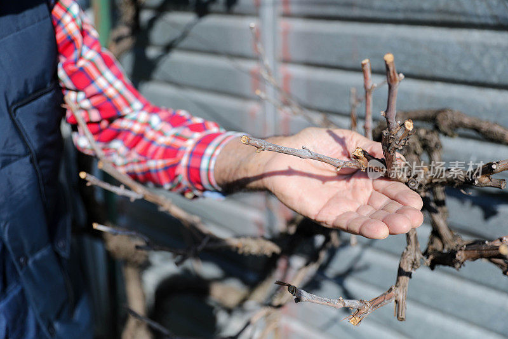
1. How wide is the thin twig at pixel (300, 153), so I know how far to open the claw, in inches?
0.4 in.
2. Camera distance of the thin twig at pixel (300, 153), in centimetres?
61.5 cm.
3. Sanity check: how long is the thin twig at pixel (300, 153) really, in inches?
4.6 in.
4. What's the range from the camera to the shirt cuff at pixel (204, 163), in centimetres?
82.0 cm.
